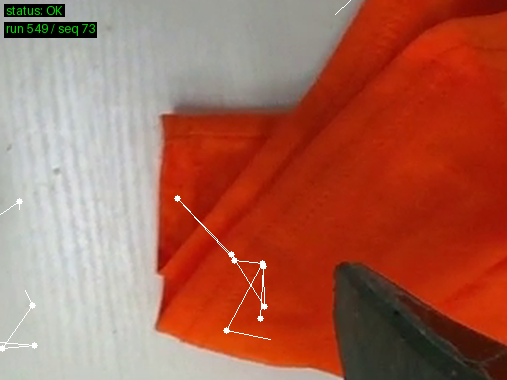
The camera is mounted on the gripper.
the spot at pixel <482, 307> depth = 245mm
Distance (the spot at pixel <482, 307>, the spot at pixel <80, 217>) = 146mm
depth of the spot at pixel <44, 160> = 274mm
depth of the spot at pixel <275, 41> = 257mm
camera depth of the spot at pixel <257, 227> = 249mm
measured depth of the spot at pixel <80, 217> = 279mm
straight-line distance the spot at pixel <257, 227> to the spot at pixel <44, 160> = 87mm
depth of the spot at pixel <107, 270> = 284mm
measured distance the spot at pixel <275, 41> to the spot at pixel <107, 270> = 109mm
